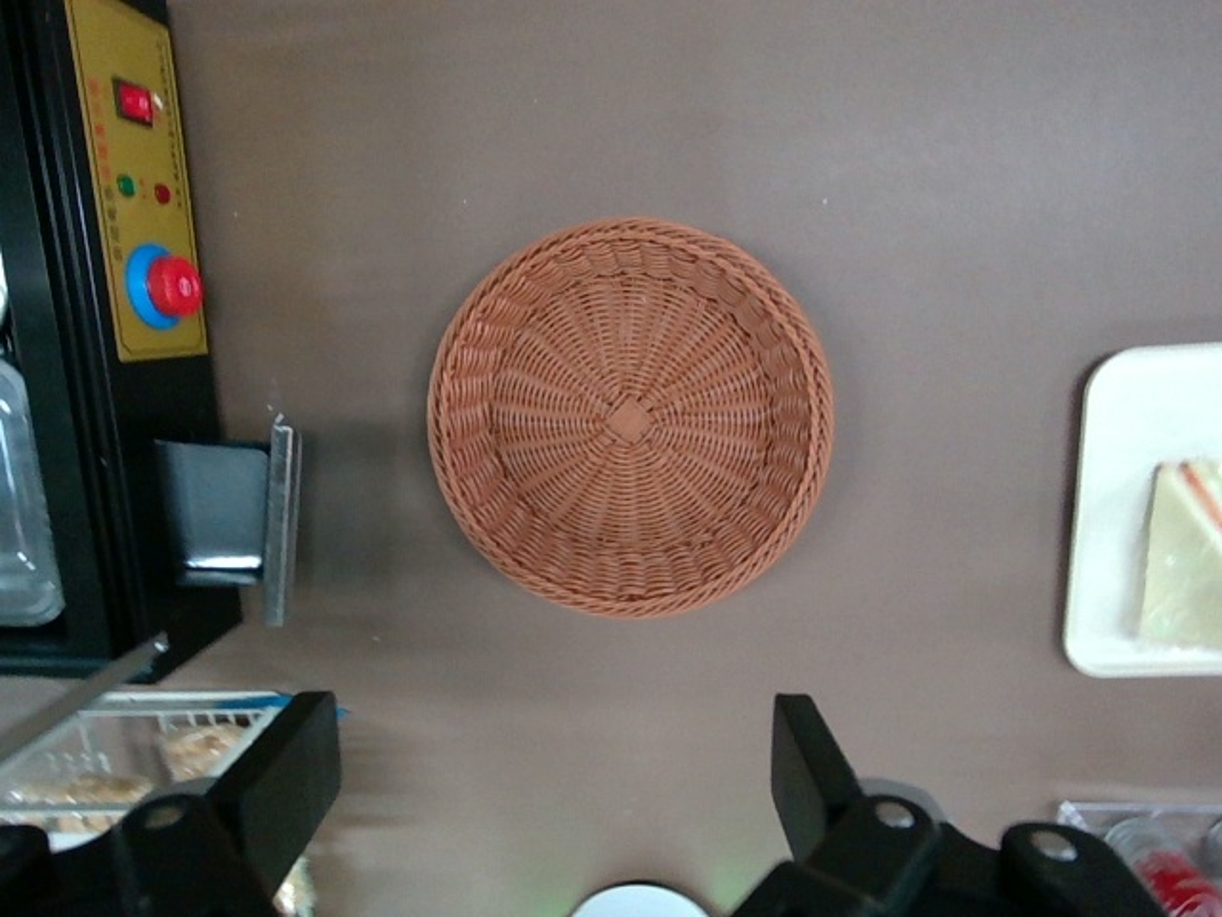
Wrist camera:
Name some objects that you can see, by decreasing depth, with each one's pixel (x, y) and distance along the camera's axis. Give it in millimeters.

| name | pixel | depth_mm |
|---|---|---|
| clear plastic bin | [81, 778] | 700 |
| packaged bread | [121, 791] | 689 |
| packaged bread | [188, 751] | 673 |
| clear plastic container | [1144, 845] | 626 |
| round wicker basket | [632, 417] | 573 |
| white rectangular tray | [1146, 407] | 550 |
| clear plastic container | [31, 593] | 523 |

